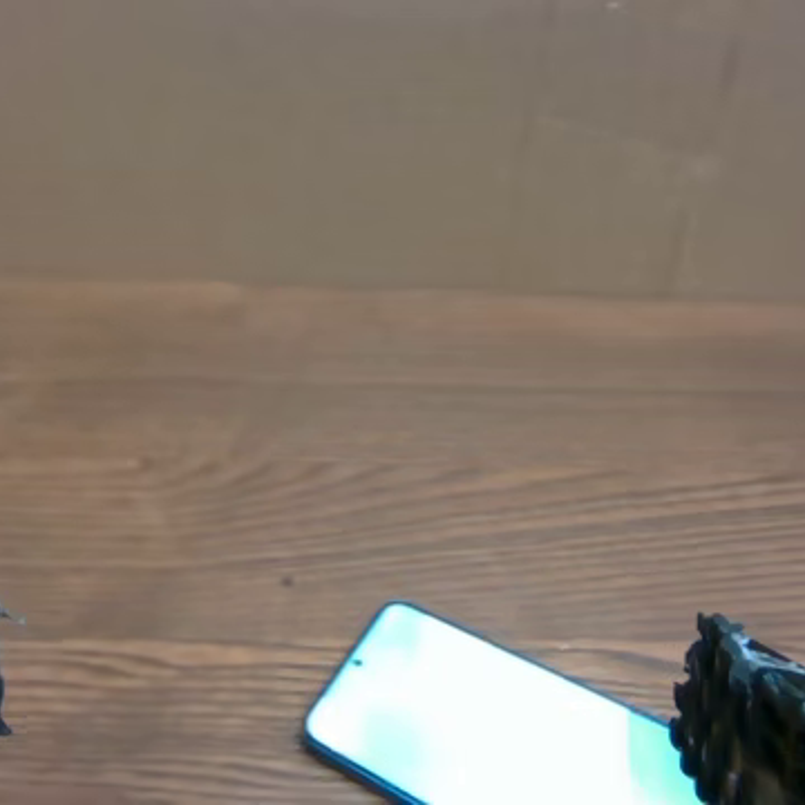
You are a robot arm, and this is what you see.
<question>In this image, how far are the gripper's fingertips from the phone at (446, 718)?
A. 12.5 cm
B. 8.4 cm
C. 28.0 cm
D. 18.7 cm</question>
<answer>D.</answer>
